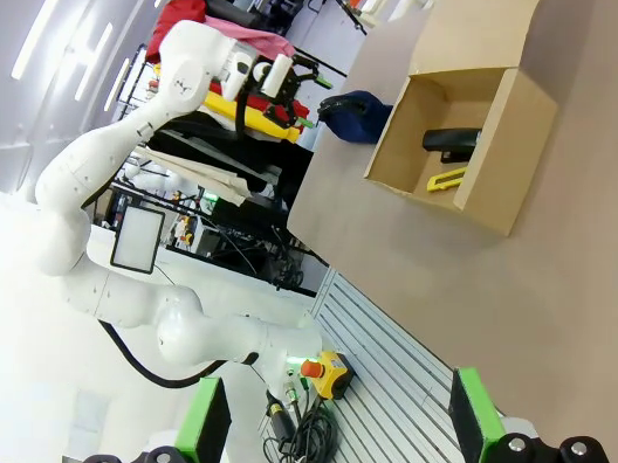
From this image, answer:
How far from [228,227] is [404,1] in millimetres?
1974

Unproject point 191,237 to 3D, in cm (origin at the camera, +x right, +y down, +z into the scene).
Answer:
(-93.2, 4.4, 328.1)

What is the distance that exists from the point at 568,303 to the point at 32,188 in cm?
512.1

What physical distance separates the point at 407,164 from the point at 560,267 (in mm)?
324

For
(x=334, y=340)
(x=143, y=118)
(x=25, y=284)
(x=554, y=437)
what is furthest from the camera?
(x=25, y=284)

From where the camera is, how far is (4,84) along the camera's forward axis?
247.0cm

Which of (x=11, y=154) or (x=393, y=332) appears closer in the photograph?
(x=393, y=332)

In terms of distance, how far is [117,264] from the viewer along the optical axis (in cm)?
111.1

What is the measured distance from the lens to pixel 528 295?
412mm

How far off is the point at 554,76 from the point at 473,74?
0.109m

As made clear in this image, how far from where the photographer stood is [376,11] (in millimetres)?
2458

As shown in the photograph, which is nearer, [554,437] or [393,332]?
[554,437]

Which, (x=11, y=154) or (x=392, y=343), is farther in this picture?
(x=11, y=154)

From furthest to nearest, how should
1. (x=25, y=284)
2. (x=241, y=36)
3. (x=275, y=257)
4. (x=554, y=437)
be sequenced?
(x=275, y=257) → (x=241, y=36) → (x=25, y=284) → (x=554, y=437)

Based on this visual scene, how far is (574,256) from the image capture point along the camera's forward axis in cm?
37.2

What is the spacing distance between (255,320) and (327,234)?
10.71 inches

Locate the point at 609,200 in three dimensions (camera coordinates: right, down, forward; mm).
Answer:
(300, -37, 352)

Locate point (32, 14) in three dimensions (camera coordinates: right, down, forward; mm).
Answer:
(-2054, -1635, 2372)

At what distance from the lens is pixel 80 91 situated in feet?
15.190

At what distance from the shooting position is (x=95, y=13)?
3.760 m

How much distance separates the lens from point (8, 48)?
228.5 centimetres

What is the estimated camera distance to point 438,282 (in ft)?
1.802

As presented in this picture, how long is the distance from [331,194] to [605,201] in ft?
2.084
